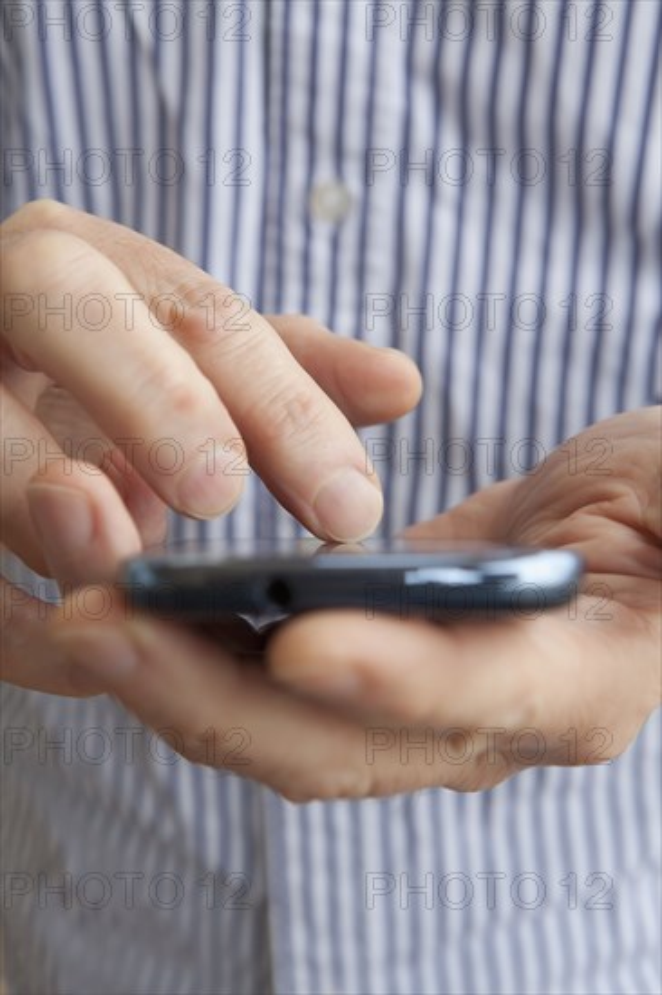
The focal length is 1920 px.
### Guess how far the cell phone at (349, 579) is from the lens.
293 millimetres, roughly.

